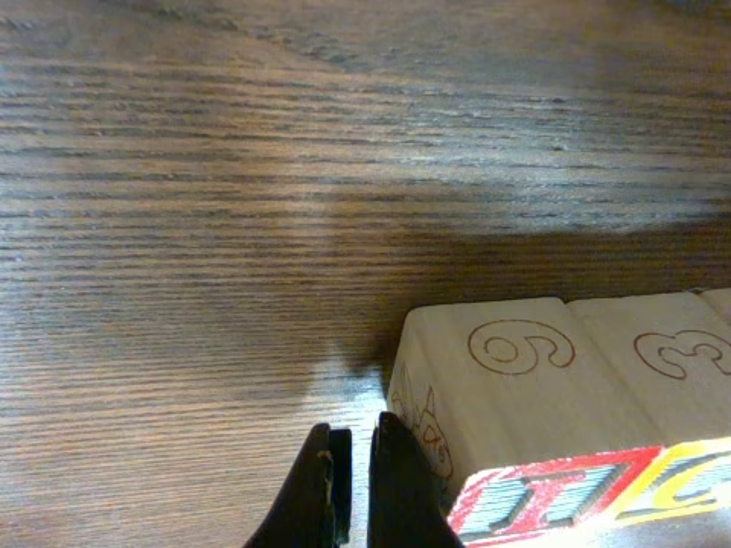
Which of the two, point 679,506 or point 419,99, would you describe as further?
point 679,506

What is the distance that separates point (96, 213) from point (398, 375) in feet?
0.185

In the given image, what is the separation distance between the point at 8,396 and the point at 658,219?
0.114 meters

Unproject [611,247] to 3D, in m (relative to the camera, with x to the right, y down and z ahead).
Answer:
(0.042, -0.005, 0.087)

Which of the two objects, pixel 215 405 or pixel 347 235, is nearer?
pixel 347 235

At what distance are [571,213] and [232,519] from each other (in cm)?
10.9

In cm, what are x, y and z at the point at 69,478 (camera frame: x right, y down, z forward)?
(-6.2, 4.3, 9.9)

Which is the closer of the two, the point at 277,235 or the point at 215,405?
the point at 277,235

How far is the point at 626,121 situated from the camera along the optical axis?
0.231ft

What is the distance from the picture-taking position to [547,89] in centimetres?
6.5

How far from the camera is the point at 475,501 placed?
0.070 meters

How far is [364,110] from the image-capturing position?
0.061 m

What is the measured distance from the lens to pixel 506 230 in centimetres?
7.9

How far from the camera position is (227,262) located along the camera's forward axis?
0.236 feet

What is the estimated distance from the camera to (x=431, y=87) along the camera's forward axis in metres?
0.061

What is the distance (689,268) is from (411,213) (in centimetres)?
5.9

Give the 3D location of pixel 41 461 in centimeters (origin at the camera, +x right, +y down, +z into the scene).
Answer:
(-6.4, 3.7, 9.4)

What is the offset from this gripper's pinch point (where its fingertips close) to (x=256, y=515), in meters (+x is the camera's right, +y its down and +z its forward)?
(-0.023, 0.029, 0.032)

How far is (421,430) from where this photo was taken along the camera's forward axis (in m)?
0.080

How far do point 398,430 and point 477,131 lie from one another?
0.165 feet

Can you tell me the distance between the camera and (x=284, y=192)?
66mm

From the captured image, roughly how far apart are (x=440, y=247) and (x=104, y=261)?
0.163ft

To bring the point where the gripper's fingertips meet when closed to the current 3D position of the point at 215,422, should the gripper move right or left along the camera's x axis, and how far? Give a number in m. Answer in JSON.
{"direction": "left", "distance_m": 0.024}

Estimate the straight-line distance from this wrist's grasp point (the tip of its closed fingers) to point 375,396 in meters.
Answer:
0.013

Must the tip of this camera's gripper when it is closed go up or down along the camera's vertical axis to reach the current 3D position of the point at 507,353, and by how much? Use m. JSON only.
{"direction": "up", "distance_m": 0.021}
